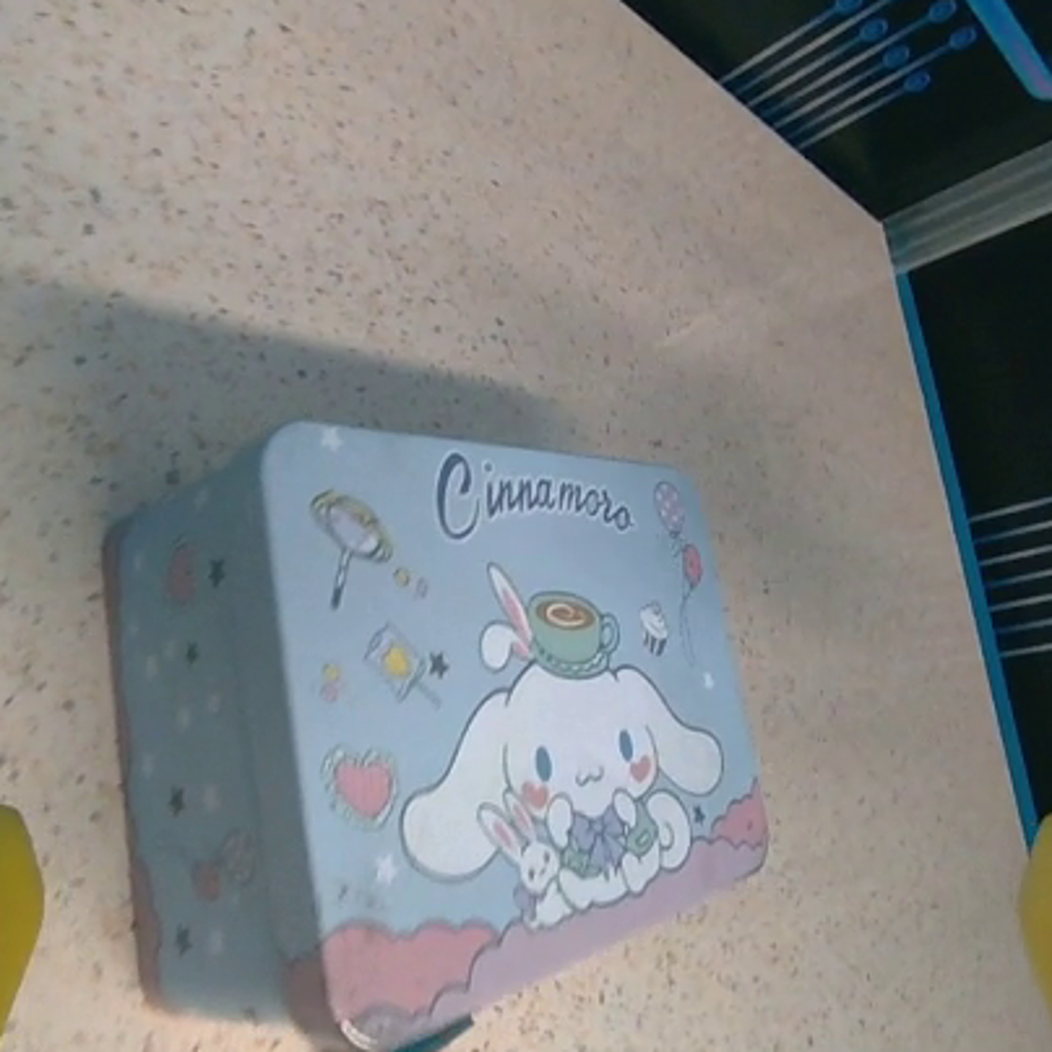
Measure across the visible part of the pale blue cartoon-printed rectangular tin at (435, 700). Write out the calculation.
Real size ≈ 12.8 cm
Edge pixels: (413, 435), (463, 1014)
Size in pixels = sqrt((463 - 413)^2 + (1014 - 435)^2) = 581 px
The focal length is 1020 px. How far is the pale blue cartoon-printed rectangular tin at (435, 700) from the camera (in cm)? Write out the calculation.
Distance from the camera = focal length * real size / size in pixels = 1020 * 12.8 / 581 = 22.5 cm
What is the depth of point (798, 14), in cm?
65.1
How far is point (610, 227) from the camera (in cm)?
50.3
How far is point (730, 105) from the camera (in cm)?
66.9
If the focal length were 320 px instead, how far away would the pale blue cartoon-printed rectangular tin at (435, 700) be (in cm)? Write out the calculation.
Distance from the camera = focal length * real size / size in pixels = 320 * 12.8 / 581 = 7.0 cm
